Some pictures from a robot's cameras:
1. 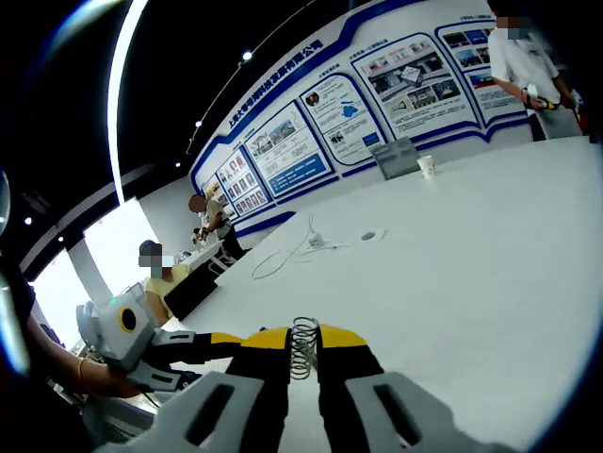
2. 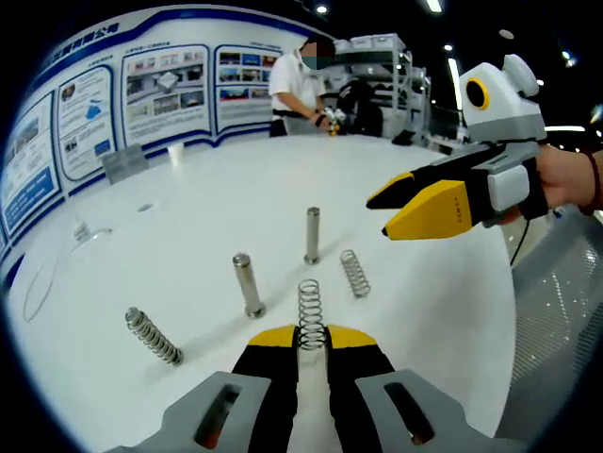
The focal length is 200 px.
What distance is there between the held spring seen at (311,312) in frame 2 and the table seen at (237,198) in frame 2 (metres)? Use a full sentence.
As the crow flies, the held spring seen at (311,312) in frame 2 to the table seen at (237,198) in frame 2 is 0.26 m.
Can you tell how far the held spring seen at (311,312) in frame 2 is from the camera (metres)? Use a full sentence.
The z-distance from the camera to the held spring seen at (311,312) in frame 2 is 0.15 m.
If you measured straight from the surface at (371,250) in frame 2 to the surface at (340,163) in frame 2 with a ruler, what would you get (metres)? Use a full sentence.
As the crow flies, the surface at (371,250) in frame 2 to the surface at (340,163) in frame 2 is 0.42 m.
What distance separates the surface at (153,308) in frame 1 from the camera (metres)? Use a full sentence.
The surface at (153,308) in frame 1 sits 0.85 m from the camera.
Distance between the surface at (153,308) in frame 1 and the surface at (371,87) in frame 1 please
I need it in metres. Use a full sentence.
From the surface at (153,308) in frame 1 to the surface at (371,87) in frame 1 it is 2.59 m.
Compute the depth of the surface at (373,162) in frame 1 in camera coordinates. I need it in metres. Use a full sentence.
In camera coordinates, the surface at (373,162) in frame 1 has a depth of 2.04 m.
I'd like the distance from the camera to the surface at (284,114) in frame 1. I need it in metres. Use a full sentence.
The camera sees the surface at (284,114) in frame 1 at a depth of 2.24 m.
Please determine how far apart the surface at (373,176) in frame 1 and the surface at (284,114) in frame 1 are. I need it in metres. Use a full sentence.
The 3D distance between the surface at (373,176) in frame 1 and the surface at (284,114) in frame 1 comes to 1.37 m.
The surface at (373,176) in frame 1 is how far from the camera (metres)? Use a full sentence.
The surface at (373,176) in frame 1 is at a depth of 2.13 m.
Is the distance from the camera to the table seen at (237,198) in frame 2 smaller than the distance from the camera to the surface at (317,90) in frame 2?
Yes.
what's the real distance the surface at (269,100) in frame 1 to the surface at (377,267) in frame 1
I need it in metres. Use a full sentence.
The surface at (269,100) in frame 1 and the surface at (377,267) in frame 1 sit about 2.70 m from each other.
